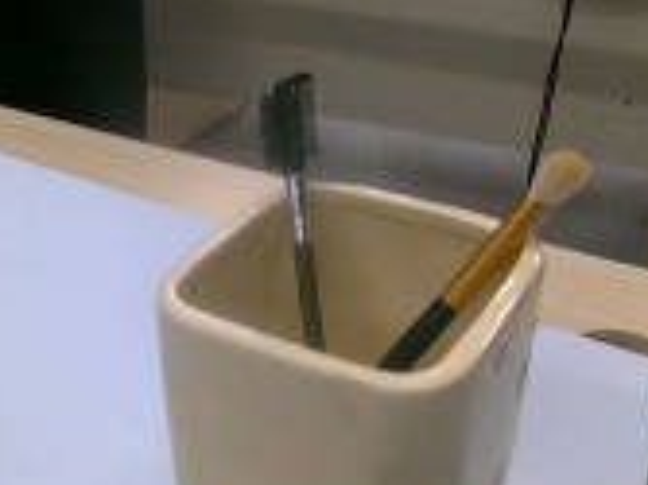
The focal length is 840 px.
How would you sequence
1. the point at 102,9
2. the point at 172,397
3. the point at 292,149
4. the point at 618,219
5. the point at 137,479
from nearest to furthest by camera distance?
the point at 172,397, the point at 292,149, the point at 137,479, the point at 102,9, the point at 618,219

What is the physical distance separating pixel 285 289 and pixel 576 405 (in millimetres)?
142

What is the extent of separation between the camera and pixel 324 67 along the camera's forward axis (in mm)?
1630

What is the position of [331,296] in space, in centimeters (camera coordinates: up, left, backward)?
(-1.8, -0.2, -27.2)

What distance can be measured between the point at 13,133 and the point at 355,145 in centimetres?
143.3

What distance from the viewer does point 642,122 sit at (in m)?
1.438

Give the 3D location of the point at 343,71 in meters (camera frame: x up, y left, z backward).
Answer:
(0.311, -0.028, -1.614)

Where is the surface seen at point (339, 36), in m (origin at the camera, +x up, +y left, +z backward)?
(0.369, -0.020, -1.588)

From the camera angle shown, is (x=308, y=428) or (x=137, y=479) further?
(x=137, y=479)

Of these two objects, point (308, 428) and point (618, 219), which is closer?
point (308, 428)

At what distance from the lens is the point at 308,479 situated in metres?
0.200

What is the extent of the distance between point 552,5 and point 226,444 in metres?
1.316

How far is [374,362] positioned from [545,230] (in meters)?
1.482

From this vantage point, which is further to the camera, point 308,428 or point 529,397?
point 529,397

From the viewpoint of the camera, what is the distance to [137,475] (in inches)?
11.87

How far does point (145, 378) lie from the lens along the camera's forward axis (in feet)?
1.144

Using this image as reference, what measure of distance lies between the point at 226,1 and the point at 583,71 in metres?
0.660

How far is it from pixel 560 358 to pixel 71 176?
1.144 ft

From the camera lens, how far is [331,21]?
1.580 m

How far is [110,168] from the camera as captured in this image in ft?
1.878

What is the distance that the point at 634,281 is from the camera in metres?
0.458

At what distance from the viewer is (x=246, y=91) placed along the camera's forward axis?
5.666 feet

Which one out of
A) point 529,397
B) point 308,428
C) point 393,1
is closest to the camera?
point 308,428
